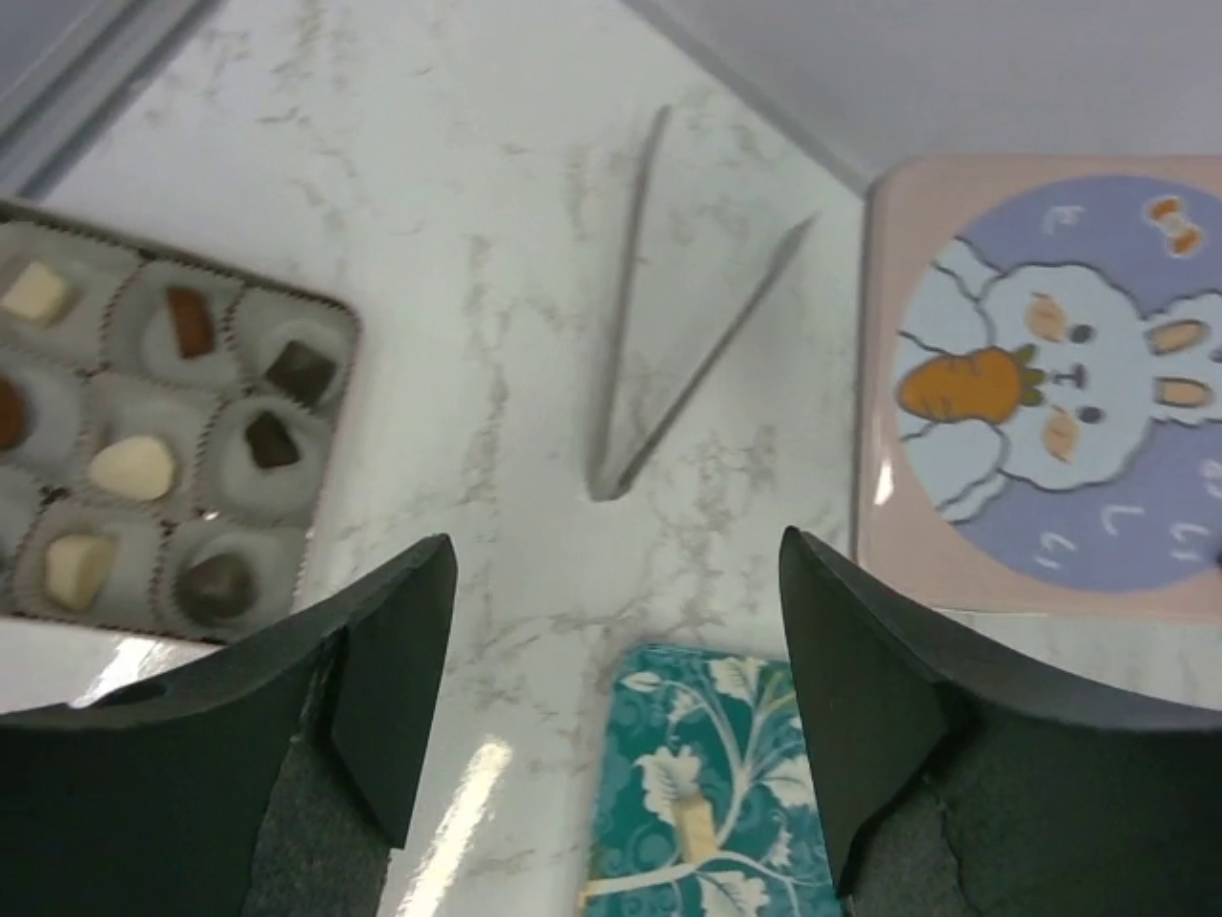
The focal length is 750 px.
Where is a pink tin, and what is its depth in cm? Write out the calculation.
Pixel: (894, 516)
Edges: (1038, 157), (1038, 610)
Apparent size = 610 − 157 = 453 px
Actual size ≈ 17.5 cm
Distance from the camera = focal length × actual size ÷ apparent size = 750 × 17.5 ÷ 453 = 29.0 cm
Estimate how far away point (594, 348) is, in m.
0.495
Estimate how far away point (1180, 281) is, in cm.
27.8
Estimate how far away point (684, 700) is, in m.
0.478
